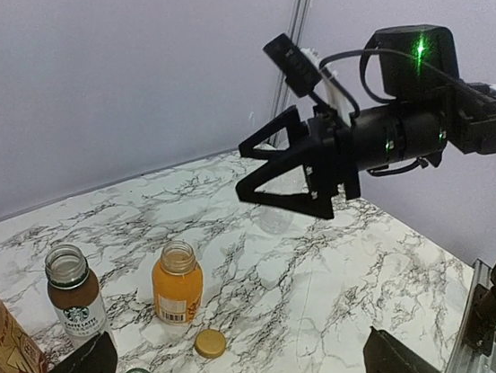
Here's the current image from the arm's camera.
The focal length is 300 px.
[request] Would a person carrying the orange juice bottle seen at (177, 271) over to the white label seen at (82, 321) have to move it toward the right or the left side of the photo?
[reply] Left
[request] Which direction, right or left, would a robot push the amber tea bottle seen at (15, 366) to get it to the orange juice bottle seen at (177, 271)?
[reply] Right
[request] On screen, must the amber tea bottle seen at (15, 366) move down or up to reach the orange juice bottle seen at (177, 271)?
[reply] Up
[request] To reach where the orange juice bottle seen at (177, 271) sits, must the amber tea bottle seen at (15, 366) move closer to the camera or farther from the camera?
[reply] Farther
